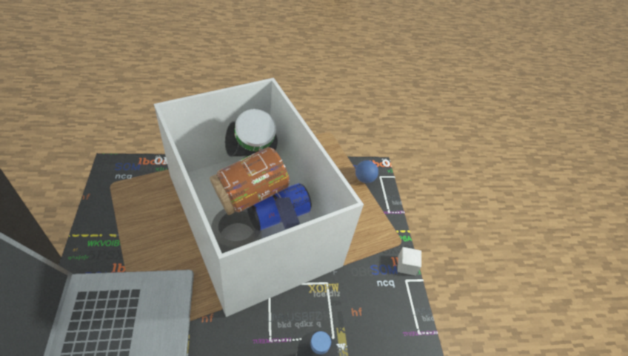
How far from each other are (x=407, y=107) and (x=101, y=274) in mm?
2248

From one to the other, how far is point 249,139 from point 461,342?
1376 millimetres

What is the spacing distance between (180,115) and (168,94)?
70.71 inches

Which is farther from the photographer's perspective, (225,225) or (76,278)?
(225,225)

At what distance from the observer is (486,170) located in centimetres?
241.1

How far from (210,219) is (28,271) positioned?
343 mm

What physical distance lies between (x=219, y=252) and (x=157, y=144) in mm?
1791

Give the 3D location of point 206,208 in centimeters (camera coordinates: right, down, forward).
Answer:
(-24.2, 6.8, 94.7)

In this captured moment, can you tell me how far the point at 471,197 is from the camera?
226.1cm

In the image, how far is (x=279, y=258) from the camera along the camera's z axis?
72.3 centimetres

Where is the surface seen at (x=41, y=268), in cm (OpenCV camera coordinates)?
(-48.2, 16.0, 73.9)

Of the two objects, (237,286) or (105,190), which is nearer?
(237,286)

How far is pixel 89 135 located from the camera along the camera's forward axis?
2.244 meters

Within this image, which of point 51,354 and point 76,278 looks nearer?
point 51,354

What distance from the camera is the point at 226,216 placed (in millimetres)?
896

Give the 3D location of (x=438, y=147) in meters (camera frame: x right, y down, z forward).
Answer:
(0.738, -0.178, 2.487)

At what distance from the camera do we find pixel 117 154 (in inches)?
40.35

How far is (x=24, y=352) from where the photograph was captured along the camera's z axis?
0.666m

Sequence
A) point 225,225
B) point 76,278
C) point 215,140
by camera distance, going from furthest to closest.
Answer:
point 215,140 → point 225,225 → point 76,278

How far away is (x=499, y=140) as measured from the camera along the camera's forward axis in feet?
8.510

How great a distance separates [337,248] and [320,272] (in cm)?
8.3

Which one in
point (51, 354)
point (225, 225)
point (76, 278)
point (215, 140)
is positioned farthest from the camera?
point (215, 140)

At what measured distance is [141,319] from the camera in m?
0.763
